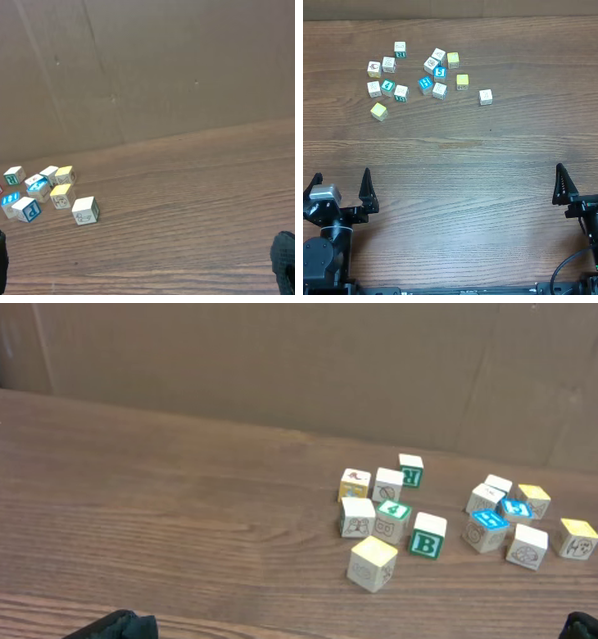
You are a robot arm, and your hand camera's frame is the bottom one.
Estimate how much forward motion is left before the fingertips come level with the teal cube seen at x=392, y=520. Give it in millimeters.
271 mm
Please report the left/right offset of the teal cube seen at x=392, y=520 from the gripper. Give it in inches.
right: 2.0 in
